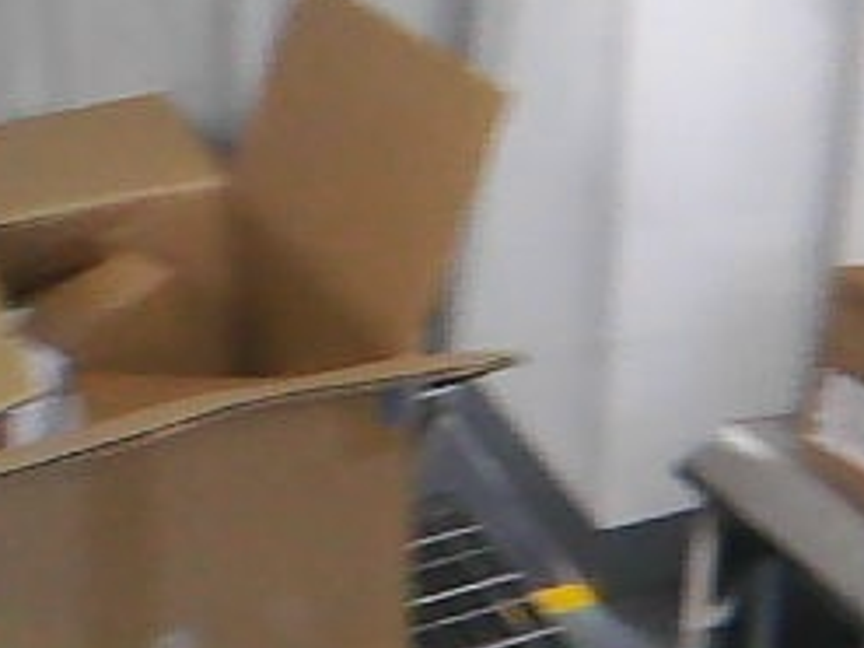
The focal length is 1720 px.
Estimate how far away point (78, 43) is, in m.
1.825
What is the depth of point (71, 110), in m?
1.835
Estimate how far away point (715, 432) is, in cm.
208.2
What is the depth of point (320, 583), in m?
1.379
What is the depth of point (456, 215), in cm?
140.6
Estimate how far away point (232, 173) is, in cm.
172.8
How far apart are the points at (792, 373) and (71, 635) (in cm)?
104.9
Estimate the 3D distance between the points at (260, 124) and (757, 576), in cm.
73.0
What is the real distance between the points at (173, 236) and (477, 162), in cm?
42.9
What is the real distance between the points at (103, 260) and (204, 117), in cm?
28.0
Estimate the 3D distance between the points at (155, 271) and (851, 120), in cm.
82.9
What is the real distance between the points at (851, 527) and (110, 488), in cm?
74.6
